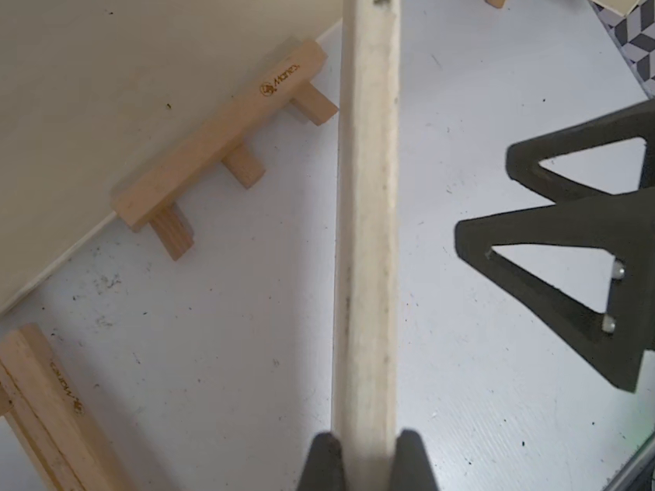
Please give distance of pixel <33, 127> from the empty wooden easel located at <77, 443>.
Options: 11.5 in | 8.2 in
8.2 in

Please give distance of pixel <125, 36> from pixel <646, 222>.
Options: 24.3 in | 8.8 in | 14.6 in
14.6 in

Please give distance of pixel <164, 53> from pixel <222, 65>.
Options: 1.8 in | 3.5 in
1.8 in

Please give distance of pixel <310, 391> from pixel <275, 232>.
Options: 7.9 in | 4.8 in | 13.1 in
4.8 in

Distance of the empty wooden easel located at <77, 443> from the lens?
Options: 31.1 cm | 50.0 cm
31.1 cm

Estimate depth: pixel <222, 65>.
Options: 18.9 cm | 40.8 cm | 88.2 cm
40.8 cm

